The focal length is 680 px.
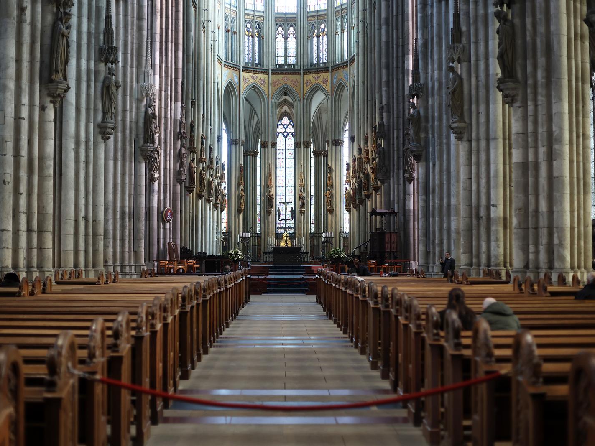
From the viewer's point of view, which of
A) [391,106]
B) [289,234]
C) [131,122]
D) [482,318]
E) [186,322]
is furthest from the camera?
[289,234]

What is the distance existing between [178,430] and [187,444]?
20.9 inches

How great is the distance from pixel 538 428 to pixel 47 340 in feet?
12.4

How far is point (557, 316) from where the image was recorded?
7204mm

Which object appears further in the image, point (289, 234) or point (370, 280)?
point (289, 234)

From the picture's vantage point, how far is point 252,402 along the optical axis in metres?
7.27

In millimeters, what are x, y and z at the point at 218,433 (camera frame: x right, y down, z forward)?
(-720, 1909, 6133)

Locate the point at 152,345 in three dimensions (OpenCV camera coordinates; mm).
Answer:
(-1432, 1205, 6679)

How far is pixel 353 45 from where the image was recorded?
53496 millimetres

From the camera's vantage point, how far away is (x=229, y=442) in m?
5.81

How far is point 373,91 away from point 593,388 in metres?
38.9

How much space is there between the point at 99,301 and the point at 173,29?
96.1 ft

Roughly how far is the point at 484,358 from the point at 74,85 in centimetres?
1679

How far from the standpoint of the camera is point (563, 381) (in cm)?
429

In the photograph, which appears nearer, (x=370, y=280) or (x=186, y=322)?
(x=186, y=322)

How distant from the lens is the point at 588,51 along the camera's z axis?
1519 centimetres

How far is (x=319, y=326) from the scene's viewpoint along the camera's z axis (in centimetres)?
1562

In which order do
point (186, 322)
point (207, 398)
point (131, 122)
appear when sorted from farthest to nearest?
point (131, 122) → point (186, 322) → point (207, 398)

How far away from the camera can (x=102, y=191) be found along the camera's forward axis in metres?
20.7

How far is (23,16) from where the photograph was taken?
1446 centimetres

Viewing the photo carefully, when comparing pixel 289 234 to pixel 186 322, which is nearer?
pixel 186 322

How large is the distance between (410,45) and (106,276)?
21659mm

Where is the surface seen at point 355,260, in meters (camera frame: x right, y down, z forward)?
(2.38, 1.54, 27.73)
